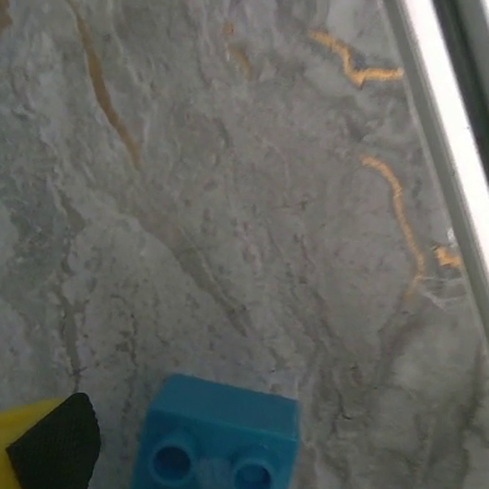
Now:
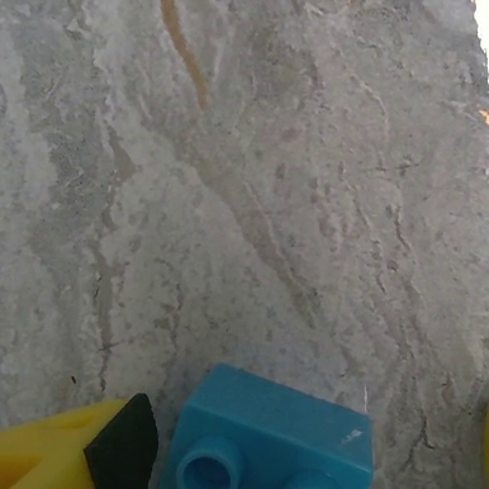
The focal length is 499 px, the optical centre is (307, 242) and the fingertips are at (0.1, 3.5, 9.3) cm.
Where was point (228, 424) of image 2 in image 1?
[183, 419]
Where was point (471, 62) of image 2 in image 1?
[347, 117]
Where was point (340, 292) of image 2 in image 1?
[264, 305]
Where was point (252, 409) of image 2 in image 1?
[202, 406]
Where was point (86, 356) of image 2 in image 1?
[60, 382]
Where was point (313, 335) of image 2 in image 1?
[246, 341]
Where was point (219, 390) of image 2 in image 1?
[175, 394]
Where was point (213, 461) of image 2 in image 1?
[175, 449]
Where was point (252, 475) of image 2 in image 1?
[207, 456]
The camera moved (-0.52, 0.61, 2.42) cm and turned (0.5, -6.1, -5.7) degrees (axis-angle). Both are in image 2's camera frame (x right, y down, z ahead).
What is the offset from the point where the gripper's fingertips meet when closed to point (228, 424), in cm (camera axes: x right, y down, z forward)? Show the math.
In image 1: (183, 419)
Lens distortion: small
With the camera's turn undone = (183, 419) rotated by (-0.5, 6.1, 5.7) degrees = (221, 410)
Parallax in y = 410 - 424 = -14 px
Pixels from centre = 410 - 242 = 168 px
Depth = (focal length * move down - pixels from centre * move ahead) / parallax = (499 * 0.61 - 168 * 2.42) / (-14) = (304.39 - 406.56) / (-14) = -102.17 / (-14) = 7.3 cm
Right of the camera = (x - centre x) * depth / focal length = (228 - 307) * 7.3 / 499 = -1.2 cm
Down from the camera = (y - centre y) * depth / focal length = (424 - 242) * 7.3 / 499 = 2.7 cm
Offset = (right, down, depth) - fingertips = (-1.2, 2.7, 7.3) - (0.1, 3.5, 9.3) = (-1.3, -0.8, -2.0) cm
Between the fingers? maybe
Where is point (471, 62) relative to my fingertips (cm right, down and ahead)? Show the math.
In image 1: (347, 117)
Lens distortion: small
With the camera's turn undone = (347, 117) rotated by (-0.5, 6.1, 5.7) degrees = (413, 127)
Parallax in y = 127 - 62 = 65 px
Pixels from centre = 127 - 242 = -115 px
Depth = (focal length * move down - pixels from centre * move ahead) / parallax = (499 * 0.61 - (-115) * 2.42) / 65 = (304.39 - (-278.3)) / 65 = 582.69 / 65 = 9.0 cm
Right of the camera = (x - centre x) * depth / focal length = (471 - 307) * 9.0 / 499 = 3.0 cm
Down from the camera = (y - centre y) * depth / focal length = (62 - 242) * 9.0 / 499 = -3.2 cm
Offset = (right, down, depth) - fingertips = (3.0, -3.2, 9.0) - (0.1, 3.5, 9.3) = (2.9, -6.7, -0.3) cm
Between the fingers? no
